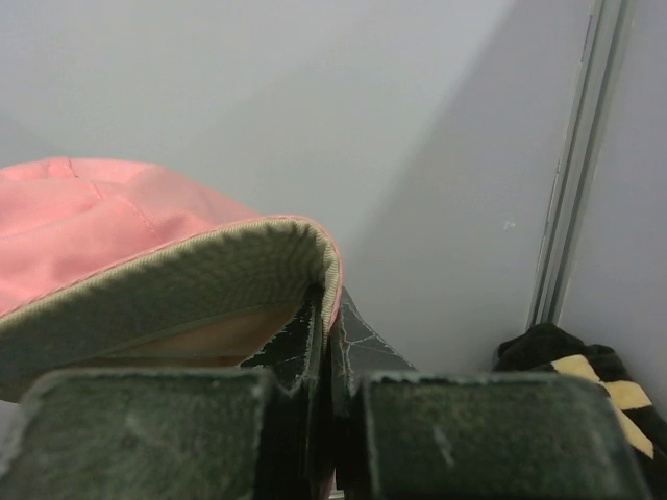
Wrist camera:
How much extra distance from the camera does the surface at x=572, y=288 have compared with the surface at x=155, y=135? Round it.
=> ~10 cm.
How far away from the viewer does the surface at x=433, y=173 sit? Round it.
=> ~51 cm.
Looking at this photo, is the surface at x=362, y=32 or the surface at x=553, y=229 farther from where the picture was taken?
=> The surface at x=553, y=229.
